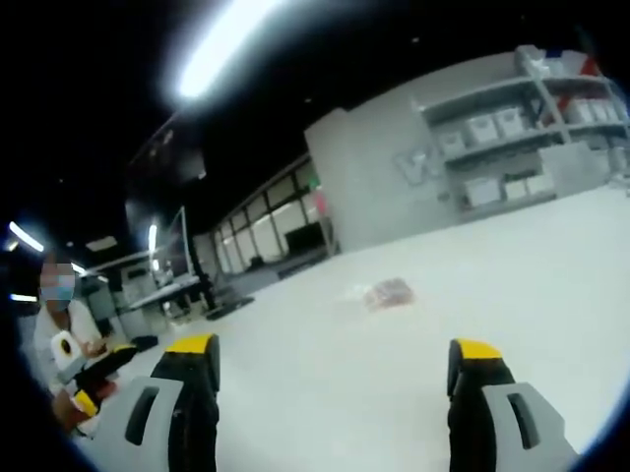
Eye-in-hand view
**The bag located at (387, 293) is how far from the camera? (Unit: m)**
Approx. 0.31 m.

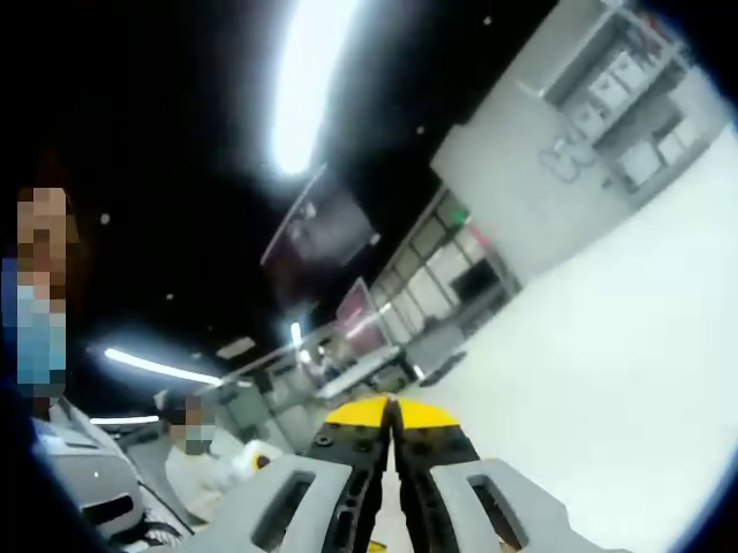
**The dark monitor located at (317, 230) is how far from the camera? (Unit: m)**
Approx. 0.81 m.

